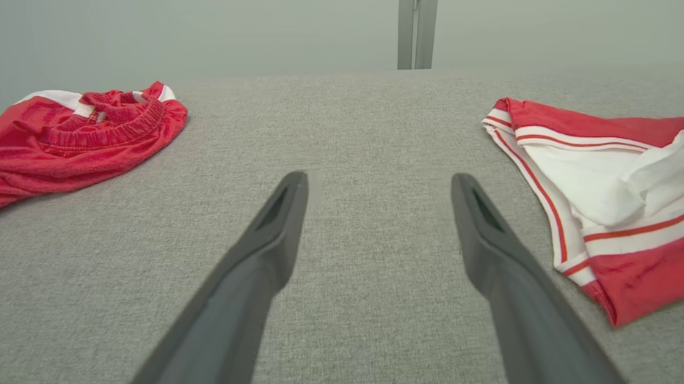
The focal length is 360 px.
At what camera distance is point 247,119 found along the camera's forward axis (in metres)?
0.37

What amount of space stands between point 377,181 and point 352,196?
0.085 feet

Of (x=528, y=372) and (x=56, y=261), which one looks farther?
(x=56, y=261)

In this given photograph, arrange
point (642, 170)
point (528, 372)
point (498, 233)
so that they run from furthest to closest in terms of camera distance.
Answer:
point (642, 170) → point (498, 233) → point (528, 372)

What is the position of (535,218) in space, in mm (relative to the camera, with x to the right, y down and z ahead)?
(134, 19, 241)

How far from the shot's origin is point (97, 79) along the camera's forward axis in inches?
31.60

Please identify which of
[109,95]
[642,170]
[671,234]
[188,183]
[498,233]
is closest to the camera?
[498,233]

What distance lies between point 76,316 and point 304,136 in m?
0.21

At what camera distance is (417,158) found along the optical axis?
0.974 ft

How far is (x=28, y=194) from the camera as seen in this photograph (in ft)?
0.95

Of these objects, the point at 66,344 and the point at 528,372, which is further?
the point at 66,344

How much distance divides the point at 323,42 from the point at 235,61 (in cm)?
19.6

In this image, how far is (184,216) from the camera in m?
0.27

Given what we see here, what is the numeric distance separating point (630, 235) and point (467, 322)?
0.12m

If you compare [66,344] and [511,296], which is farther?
[66,344]

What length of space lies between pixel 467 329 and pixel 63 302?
23.5 centimetres

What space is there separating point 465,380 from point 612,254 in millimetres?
114

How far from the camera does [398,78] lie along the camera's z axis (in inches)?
17.67

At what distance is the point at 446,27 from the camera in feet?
2.40

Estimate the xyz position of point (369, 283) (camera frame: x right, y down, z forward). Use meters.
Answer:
(0.017, 0.054, 0.218)

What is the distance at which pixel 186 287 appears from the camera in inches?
8.86

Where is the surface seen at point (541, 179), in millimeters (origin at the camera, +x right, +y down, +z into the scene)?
(152, -10, 263)

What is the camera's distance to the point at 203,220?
263 millimetres
